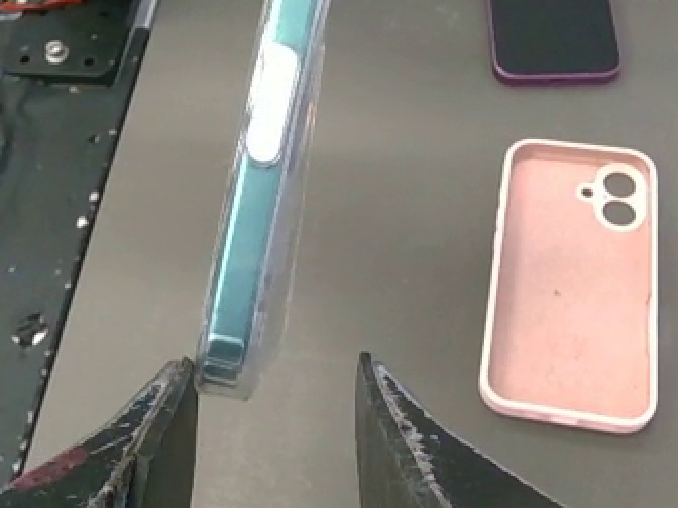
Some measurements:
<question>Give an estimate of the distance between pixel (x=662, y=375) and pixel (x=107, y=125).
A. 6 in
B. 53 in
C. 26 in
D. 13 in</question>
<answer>D. 13 in</answer>
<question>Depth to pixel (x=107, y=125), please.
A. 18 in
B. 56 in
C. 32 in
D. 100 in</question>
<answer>A. 18 in</answer>
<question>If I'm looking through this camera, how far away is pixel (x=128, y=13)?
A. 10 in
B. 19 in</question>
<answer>B. 19 in</answer>
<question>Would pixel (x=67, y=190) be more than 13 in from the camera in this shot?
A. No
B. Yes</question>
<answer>B. Yes</answer>
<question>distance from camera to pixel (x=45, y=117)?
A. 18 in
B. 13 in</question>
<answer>A. 18 in</answer>
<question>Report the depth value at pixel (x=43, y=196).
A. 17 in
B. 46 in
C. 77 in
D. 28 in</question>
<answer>A. 17 in</answer>
